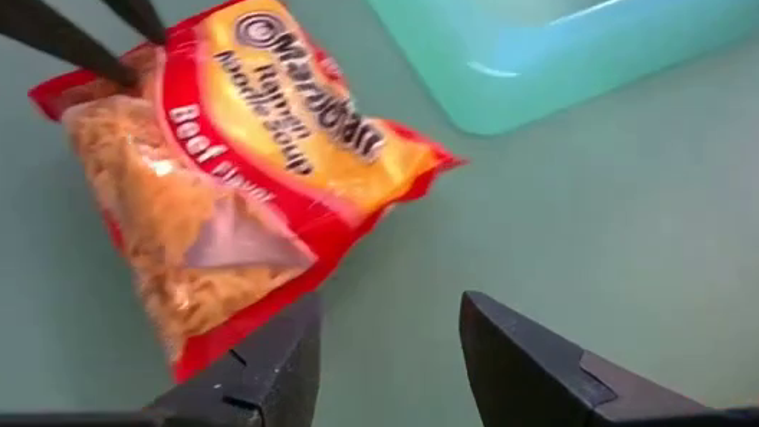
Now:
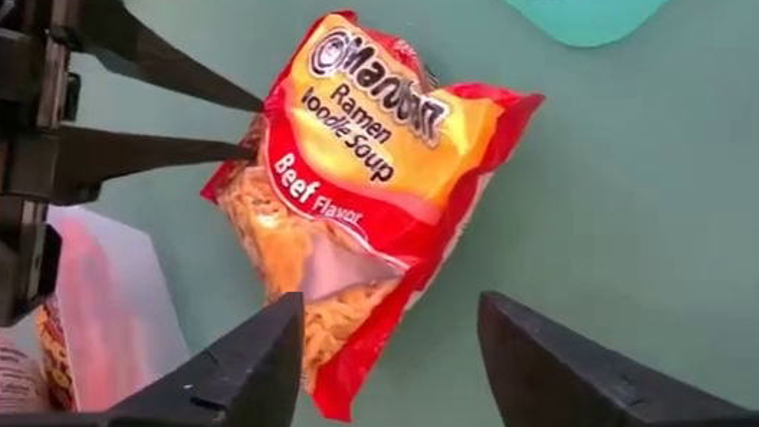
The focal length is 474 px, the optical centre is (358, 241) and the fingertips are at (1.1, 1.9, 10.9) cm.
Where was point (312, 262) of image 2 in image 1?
[211, 227]
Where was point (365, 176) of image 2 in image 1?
[281, 162]
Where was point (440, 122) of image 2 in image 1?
[378, 147]
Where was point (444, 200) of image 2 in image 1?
[370, 213]
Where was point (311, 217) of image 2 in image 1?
[211, 180]
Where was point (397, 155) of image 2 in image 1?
[319, 156]
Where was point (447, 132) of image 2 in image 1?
[382, 158]
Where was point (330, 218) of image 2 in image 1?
[235, 188]
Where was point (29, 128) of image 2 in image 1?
out of view
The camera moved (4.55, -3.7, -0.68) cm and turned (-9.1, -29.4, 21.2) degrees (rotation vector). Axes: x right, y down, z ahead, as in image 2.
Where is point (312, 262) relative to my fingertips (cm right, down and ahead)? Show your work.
Same point in image 1: (211, 227)
Lens distortion: small
Without the rotation = (211, 227) rotated by (9.1, 29.4, -21.2) degrees = (446, 161)
Parallax in x = 446 - 312 = 134 px
Pixels from centre = 446 - 358 = 88 px
Depth = (focal length * move right - pixels from centre * move ahead) / parallax = (474 * 4.55 - 88 * (-0.68)) / 134 = (2156.7 - (-59.84)) / 134 = 2216.54 / 134 = 16.5 cm
Right of the camera = (x - centre x) * depth / focal length = (312 - 358) * 16.5 / 474 = -1.6 cm
Down from the camera = (y - centre y) * depth / focal length = (262 - 241) * 16.5 / 474 = 0.7 cm
Offset = (right, down, depth) - fingertips = (-1.6, 0.7, 16.5) - (1.1, 1.9, 10.9) = (-2.7, -1.2, 5.6) cm
Between the fingers? no
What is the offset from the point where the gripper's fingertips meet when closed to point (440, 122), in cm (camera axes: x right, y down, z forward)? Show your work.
Same point in image 1: (378, 147)
Lens distortion: small
Without the rotation = (378, 147) rotated by (9.1, 29.4, -21.2) degrees = (591, -8)
Parallax in x = 591 - 440 = 151 px
Pixels from centre = 591 - 358 = 233 px
Depth = (focal length * move right - pixels from centre * move ahead) / parallax = (474 * 4.55 - 233 * (-0.68)) / 151 = (2156.7 - (-158.44)) / 151 = 2315.14 / 151 = 15.3 cm
Right of the camera = (x - centre x) * depth / focal length = (440 - 358) * 15.3 / 474 = 2.6 cm
Down from the camera = (y - centre y) * depth / focal length = (122 - 241) * 15.3 / 474 = -3.8 cm
Offset = (right, down, depth) - fingertips = (2.6, -3.8, 15.3) - (1.1, 1.9, 10.9) = (1.5, -5.7, 4.4) cm
Between the fingers? no
